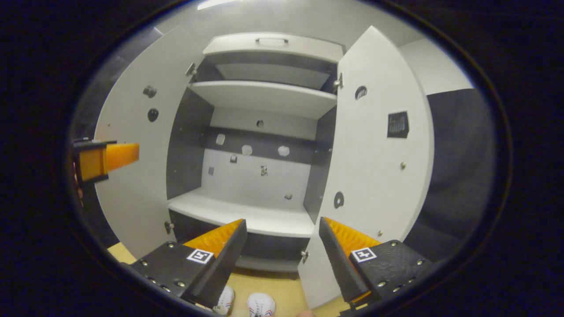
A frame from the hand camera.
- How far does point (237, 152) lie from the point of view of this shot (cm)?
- Looks like 61.4 centimeters.
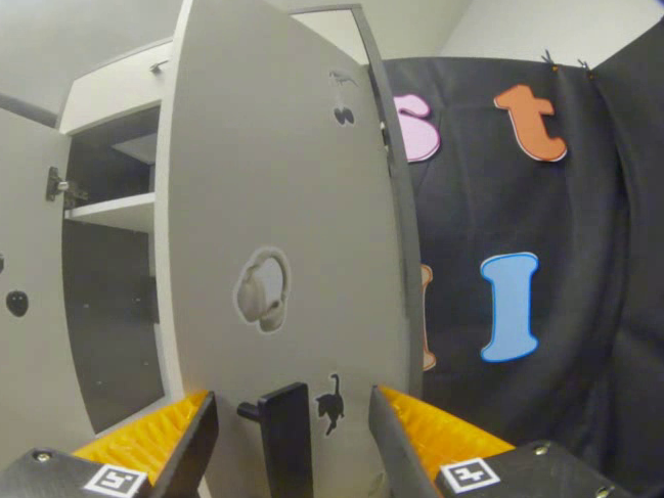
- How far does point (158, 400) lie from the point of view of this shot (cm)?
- Looks like 60.4 centimeters.
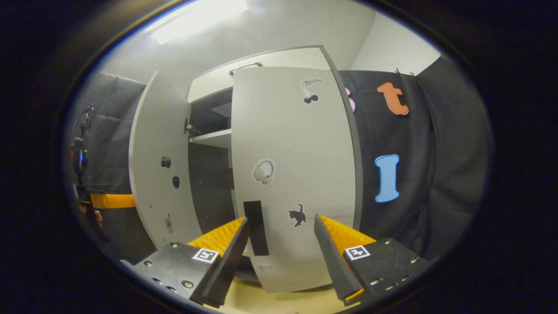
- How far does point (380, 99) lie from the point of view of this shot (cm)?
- Looks like 62.5 centimeters.
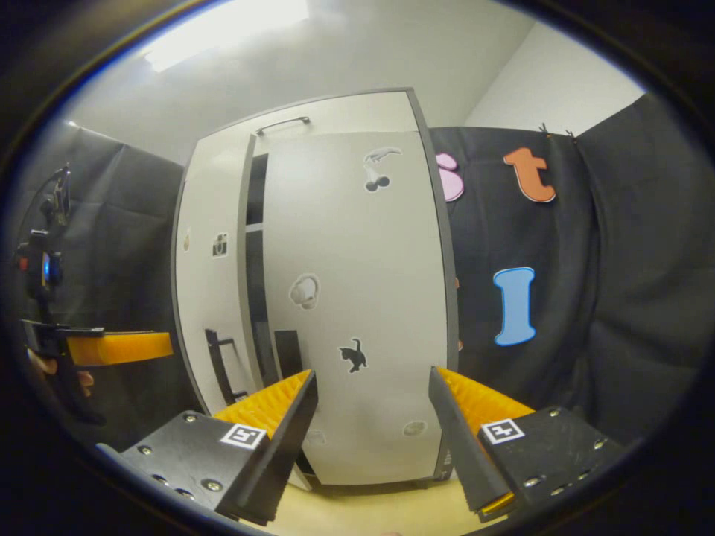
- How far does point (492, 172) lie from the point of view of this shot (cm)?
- Looks like 74.6 centimeters.
